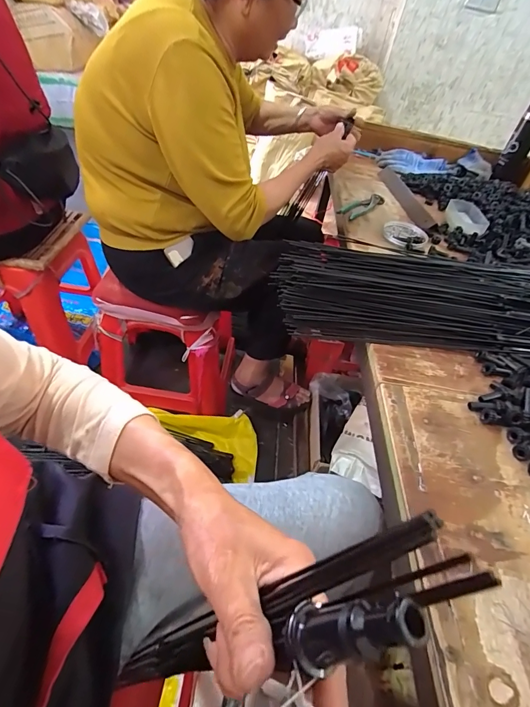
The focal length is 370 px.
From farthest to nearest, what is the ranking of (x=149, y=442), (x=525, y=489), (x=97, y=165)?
(x=97, y=165) → (x=525, y=489) → (x=149, y=442)

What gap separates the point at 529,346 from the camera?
0.516m

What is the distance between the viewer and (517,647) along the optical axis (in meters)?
0.297

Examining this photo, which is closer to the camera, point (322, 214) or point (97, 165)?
point (97, 165)

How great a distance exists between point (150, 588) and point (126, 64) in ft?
2.340

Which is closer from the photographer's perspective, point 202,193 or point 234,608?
point 234,608

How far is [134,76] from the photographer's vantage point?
0.565m

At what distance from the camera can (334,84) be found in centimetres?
180.1

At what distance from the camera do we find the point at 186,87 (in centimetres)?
56.1

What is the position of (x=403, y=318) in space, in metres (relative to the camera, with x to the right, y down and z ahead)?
(0.198, -0.052, 0.523)

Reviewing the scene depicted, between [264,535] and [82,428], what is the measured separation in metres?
0.196

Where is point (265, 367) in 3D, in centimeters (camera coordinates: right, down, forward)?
(0.1, 3.7, 104.3)

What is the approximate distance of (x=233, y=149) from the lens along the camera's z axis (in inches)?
24.85

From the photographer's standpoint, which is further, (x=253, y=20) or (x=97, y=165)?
(x=97, y=165)

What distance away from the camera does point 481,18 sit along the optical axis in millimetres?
1947

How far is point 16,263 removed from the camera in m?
0.917

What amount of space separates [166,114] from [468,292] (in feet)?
1.810

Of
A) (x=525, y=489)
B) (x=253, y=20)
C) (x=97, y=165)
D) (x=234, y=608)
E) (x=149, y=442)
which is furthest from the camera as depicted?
(x=97, y=165)

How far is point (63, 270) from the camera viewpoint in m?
1.114

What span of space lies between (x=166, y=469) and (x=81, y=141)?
670mm

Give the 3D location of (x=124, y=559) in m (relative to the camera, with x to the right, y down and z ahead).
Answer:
(-0.139, 0.203, 0.384)

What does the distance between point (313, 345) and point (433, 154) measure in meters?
0.663

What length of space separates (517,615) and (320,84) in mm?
2196
